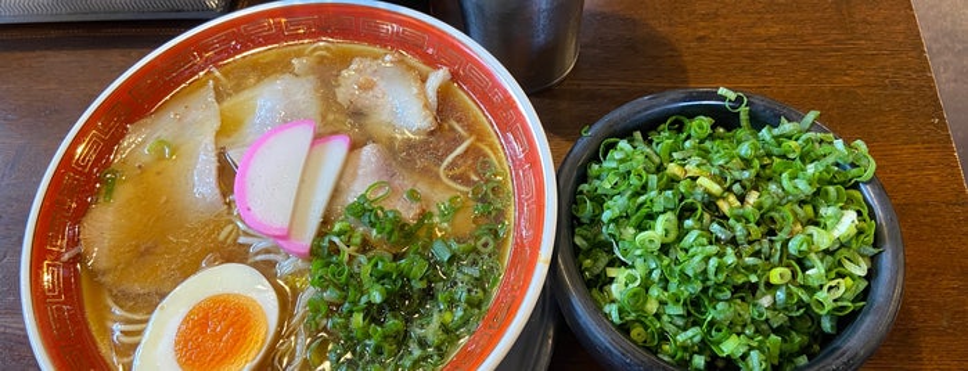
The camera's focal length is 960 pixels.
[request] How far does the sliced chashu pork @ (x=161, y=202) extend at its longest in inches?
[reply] 3.3 inches.
